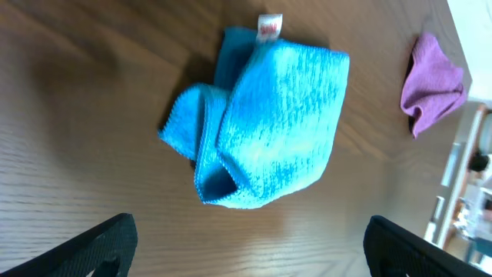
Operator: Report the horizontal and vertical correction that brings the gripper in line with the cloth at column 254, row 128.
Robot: right 5 mm / up 1 mm
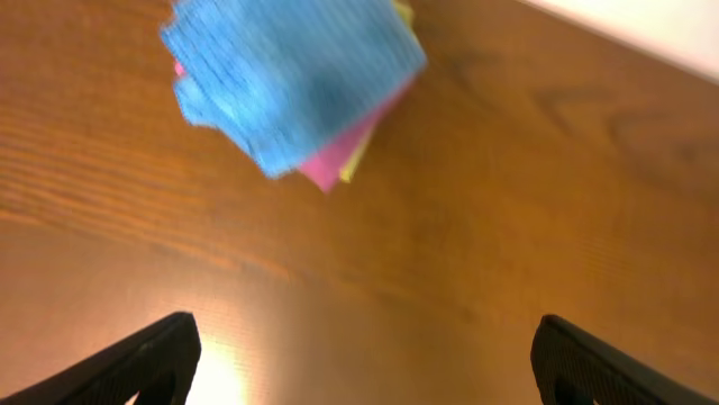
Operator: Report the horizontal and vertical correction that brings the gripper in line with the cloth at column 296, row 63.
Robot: left 45 mm / up 48 mm
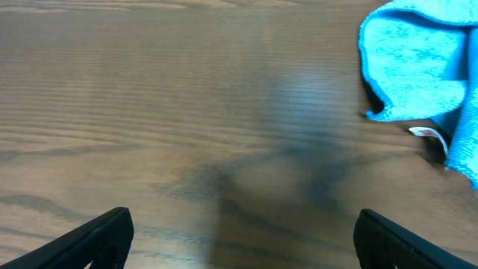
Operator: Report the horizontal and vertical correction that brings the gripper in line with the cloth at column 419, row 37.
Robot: right 179 mm / up 54 mm
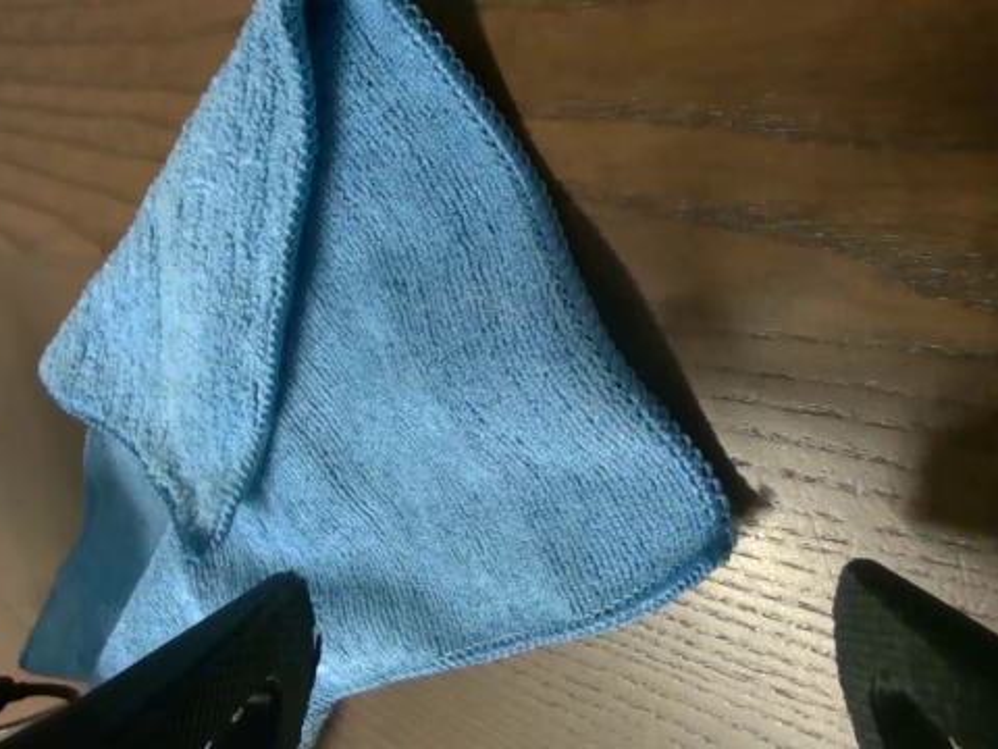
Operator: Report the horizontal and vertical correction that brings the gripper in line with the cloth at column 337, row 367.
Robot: left 54 mm / up 4 mm
